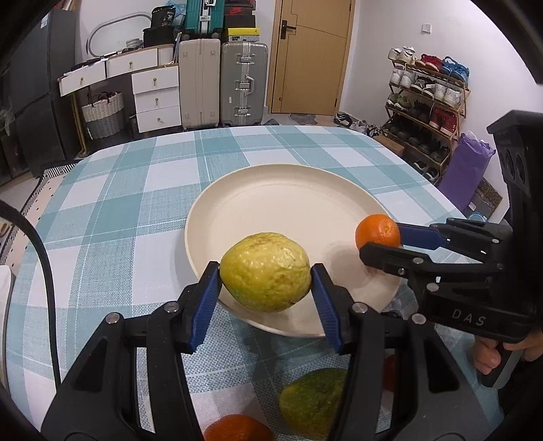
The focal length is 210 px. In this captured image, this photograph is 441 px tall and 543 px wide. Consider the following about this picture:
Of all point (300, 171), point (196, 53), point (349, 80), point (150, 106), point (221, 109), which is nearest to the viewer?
point (300, 171)

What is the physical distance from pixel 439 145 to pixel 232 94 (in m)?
1.612

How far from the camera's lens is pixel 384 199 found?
261 millimetres

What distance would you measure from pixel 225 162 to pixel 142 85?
4.416 ft

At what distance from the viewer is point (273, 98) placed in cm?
192.9

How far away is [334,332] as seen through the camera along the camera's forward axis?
69 mm

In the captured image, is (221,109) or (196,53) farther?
(221,109)

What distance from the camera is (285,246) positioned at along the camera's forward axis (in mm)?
106

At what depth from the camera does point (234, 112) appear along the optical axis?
1.429 m

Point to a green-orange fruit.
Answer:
(312, 402)

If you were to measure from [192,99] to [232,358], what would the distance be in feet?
5.114

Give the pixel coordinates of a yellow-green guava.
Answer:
(265, 271)

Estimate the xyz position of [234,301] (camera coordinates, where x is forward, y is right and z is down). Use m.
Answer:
(0.126, -0.020, 0.058)

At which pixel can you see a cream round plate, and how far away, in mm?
(285, 204), 224 mm

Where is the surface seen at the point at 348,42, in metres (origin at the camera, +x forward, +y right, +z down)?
(1.618, 0.918, -1.891)

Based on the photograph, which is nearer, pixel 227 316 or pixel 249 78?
pixel 227 316

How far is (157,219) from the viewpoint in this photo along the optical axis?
199mm

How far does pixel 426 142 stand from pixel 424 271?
1.663m

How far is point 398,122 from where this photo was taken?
1.396 m

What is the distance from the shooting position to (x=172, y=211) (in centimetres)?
21.0
